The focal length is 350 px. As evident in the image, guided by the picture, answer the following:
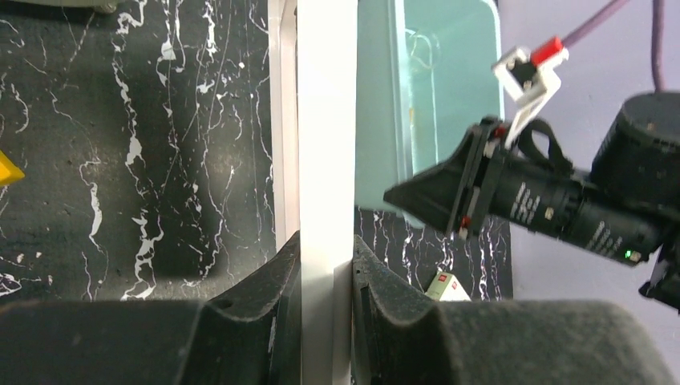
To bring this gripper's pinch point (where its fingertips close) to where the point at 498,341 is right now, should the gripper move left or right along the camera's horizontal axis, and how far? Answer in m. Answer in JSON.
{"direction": "right", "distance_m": 0.017}

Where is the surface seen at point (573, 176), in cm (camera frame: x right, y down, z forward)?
(18.3, -1.5, 26.1)

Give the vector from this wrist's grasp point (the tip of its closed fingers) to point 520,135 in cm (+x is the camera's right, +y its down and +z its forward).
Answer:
(14.8, -6.5, 12.0)

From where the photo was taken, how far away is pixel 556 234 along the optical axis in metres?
0.266

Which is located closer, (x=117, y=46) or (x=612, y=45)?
(x=117, y=46)

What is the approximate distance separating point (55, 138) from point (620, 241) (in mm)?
459

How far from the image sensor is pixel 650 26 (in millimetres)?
588

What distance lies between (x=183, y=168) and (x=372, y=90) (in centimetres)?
21.4

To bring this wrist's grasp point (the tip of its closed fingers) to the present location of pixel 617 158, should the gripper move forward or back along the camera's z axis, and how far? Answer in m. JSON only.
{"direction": "forward", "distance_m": 0.063}

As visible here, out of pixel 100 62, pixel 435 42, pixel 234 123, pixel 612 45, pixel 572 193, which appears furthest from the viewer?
pixel 612 45

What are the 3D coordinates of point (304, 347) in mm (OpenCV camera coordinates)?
(-9, 48, 109)

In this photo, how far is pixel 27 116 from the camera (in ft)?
0.954

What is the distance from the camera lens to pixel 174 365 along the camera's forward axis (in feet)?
0.111

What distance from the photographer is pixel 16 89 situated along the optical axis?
0.943ft

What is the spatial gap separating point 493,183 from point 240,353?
0.857 feet

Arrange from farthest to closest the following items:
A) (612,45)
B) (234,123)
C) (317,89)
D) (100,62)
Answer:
(612,45) → (234,123) → (100,62) → (317,89)

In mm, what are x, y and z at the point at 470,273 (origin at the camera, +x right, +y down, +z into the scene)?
(267, 151, 676)

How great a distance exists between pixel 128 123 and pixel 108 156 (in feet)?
0.124

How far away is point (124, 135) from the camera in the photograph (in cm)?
33.3

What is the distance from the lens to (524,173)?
0.883ft

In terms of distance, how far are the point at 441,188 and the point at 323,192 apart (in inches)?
8.96

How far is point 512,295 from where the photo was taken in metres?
0.772

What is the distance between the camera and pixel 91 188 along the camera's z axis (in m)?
0.317

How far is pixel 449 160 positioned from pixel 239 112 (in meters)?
0.244

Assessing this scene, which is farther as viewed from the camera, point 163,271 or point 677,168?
point 163,271

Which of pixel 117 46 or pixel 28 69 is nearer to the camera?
pixel 28 69

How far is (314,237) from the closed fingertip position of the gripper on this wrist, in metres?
0.045
